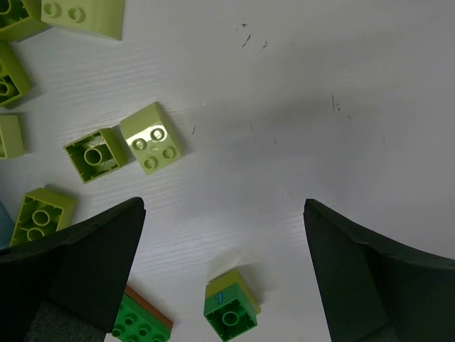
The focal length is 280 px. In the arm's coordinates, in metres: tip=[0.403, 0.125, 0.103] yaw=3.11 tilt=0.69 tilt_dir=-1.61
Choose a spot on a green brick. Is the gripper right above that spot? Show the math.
Green brick: pixel (46, 211)
Spot straight below the gripper: (226, 172)
Offset right in the picture ≈ -0.140 m
Offset up in the picture ≈ -0.027 m
Picture right, in the arm's axes = (cos(yaw), sin(yaw)) = (cos(3.11), sin(3.11)) = (-1.000, 0.032)
Picture up, in the arm's axes = (-sin(yaw), cos(yaw)) = (-0.032, -1.000)
Move = offset right · picture right + offset up · picture up = -0.140 · (-1.000, 0.032) + (-0.027) · (-0.032, -1.000) = (0.141, 0.023) m
New position = tip + move = (0.403, 0.125) + (0.141, 0.023) = (0.544, 0.148) m
Distance to move = √(0.141² + 0.023²) = 0.143 m
Lined up (within 0.02 m)? 0.143 ≥ 0.02, so no
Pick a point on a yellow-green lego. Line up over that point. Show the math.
Yellow-green lego: pixel (149, 133)
Spot straight below the gripper: (226, 172)
Offset right in the picture ≈ -0.056 m
Offset up in the picture ≈ 0.033 m
Picture right, in the arm's axes = (cos(yaw), sin(yaw)) = (cos(3.11), sin(3.11)) = (-1.000, 0.032)
Picture up, in the arm's axes = (-sin(yaw), cos(yaw)) = (-0.032, -1.000)
Move = offset right · picture right + offset up · picture up = -0.056 · (-1.000, 0.032) + 0.033 · (-0.032, -1.000) = (0.055, -0.035) m
New position = tip + move = (0.403, 0.125) + (0.055, -0.035) = (0.458, 0.090) m
Distance to move = √(0.055² + (-0.035)²) = 0.065 m
Already lined up (within 0.02 m)? 0.065 ≥ 0.02, so no
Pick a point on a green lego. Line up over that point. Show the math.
Green lego: pixel (97, 154)
Spot straight below the gripper: (226, 172)
Offset right in the picture ≈ -0.100 m
Offset up in the picture ≈ 0.017 m
Picture right, in the arm's axes = (cos(yaw), sin(yaw)) = (cos(3.11), sin(3.11)) = (-1.000, 0.032)
Picture up, in the arm's axes = (-sin(yaw), cos(yaw)) = (-0.032, -1.000)
Move = offset right · picture right + offset up · picture up = -0.100 · (-1.000, 0.032) + 0.017 · (-0.032, -1.000) = (0.099, -0.020) m
New position = tip + move = (0.403, 0.125) + (0.099, -0.020) = (0.502, 0.105) m
Distance to move = √(0.099² + (-0.020)²) = 0.101 m
Already lined up (within 0.02 m)? 0.101 ≥ 0.02, so no
